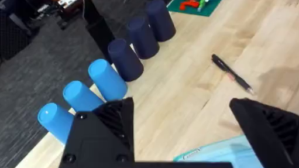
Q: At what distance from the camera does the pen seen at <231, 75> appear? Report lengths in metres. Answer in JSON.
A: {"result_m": 0.50}
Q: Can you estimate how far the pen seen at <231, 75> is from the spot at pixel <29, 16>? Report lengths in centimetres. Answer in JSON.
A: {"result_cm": 337}
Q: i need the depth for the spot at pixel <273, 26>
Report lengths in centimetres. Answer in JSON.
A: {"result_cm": 55}
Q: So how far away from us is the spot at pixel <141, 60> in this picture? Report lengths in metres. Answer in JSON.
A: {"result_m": 0.63}
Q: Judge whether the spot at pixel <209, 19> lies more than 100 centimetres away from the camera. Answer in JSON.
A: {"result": false}
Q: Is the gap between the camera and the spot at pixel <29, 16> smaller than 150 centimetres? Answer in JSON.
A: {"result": false}
